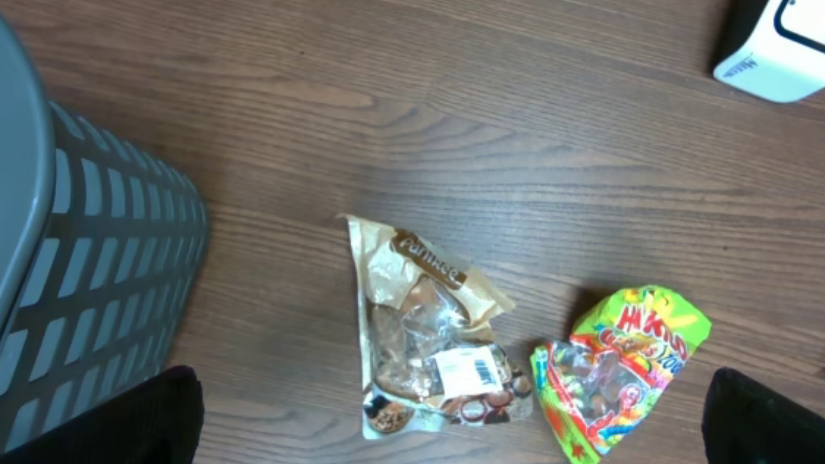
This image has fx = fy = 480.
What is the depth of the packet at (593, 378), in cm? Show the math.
Actual size ≈ 15.4 cm
Endpoints: (552, 426), (670, 291)
Size in pixels = sqrt((670 - 552)^2 + (426 - 291)^2) = 179 px
Depth = focal length * actual size / size in pixels = 480 * 15.4 / 179 = 41.3 cm
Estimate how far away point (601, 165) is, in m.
0.446
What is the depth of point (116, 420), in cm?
7.3
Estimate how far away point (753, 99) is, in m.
0.462
